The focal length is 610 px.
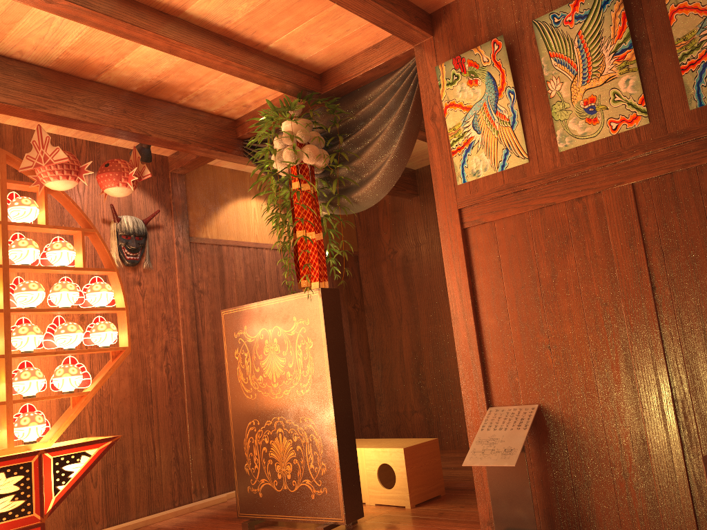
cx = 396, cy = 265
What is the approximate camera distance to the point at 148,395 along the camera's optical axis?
4096 mm

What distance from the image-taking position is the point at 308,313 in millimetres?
3256

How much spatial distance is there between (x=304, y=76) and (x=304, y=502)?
7.67ft

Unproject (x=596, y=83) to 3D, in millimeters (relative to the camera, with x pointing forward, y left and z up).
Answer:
(2532, -832, 755)

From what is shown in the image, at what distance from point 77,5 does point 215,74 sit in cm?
100

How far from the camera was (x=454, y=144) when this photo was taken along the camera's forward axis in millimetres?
2959

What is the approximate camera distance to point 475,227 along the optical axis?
2913mm

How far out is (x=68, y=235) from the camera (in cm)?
389

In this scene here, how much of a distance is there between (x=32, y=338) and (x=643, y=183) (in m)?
2.93

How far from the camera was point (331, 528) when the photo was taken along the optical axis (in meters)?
3.09

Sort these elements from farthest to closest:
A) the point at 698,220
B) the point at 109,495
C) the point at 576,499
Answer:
the point at 109,495, the point at 576,499, the point at 698,220

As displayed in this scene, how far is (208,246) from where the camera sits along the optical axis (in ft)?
15.4

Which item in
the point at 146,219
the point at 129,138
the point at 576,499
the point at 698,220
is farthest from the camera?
the point at 146,219

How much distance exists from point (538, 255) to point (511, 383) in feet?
1.93

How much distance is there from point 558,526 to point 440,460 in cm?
116

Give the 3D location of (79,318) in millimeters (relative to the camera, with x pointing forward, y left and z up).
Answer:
(3843, 1997, -337)

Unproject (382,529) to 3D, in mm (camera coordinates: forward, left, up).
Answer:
(3062, 67, -1328)

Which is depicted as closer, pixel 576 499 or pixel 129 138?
pixel 576 499

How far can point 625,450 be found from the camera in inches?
96.0

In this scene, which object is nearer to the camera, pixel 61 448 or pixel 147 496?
pixel 61 448

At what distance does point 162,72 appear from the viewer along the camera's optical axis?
3344mm

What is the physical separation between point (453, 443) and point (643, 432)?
3.05 meters

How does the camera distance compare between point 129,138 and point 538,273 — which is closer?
point 538,273
